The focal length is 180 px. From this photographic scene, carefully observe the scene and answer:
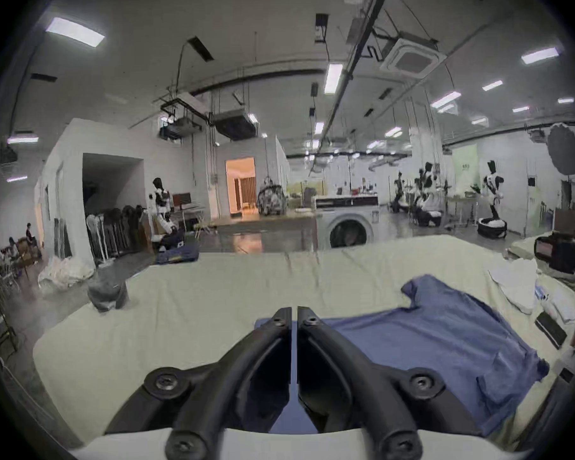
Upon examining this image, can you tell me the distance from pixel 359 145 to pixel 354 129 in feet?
2.575

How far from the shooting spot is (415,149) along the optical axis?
5.234m

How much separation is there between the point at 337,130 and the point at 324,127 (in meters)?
0.860

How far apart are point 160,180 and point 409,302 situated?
4230 millimetres

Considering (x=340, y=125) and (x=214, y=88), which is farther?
(x=340, y=125)

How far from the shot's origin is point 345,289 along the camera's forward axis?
0.579 m

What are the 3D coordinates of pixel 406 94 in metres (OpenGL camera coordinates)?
(4.109, 4.708, -4.152)

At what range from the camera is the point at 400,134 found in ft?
19.684

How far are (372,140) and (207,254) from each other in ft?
27.969

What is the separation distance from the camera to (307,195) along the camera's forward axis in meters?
6.084

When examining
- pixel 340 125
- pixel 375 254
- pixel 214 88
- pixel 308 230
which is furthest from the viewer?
pixel 340 125

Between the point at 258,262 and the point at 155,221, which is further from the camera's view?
the point at 155,221

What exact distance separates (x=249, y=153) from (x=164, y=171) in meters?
3.053

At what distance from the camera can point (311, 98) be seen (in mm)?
6451

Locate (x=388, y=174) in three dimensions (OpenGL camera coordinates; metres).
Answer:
(4.322, 2.360, -6.716)

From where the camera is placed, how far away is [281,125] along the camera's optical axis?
723.3cm

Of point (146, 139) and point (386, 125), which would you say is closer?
point (146, 139)

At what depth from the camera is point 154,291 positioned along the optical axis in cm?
57.3

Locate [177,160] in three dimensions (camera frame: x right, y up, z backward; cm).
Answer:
(-371.2, 232.8, -505.3)

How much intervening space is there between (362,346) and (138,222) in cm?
494.6

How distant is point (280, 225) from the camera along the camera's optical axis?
4.663 ft

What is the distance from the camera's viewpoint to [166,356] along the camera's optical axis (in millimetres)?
293

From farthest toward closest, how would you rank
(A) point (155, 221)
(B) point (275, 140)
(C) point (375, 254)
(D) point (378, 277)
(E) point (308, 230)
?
(B) point (275, 140) → (A) point (155, 221) → (E) point (308, 230) → (C) point (375, 254) → (D) point (378, 277)
